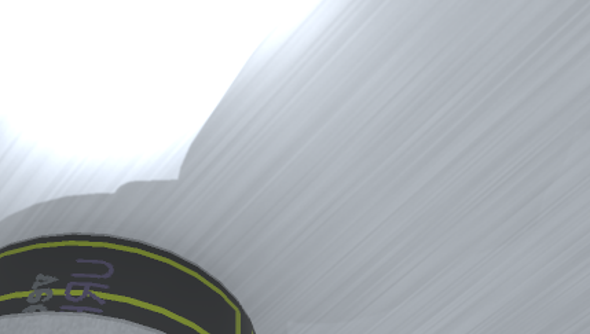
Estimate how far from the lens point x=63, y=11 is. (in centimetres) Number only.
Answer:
11.9
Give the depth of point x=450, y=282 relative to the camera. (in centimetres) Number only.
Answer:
16.1
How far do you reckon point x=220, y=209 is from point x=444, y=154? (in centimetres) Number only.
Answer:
5.3
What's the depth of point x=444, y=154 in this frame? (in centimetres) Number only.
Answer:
14.3
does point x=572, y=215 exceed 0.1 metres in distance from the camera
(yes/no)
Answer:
Yes
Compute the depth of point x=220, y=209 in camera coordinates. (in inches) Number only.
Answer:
5.7
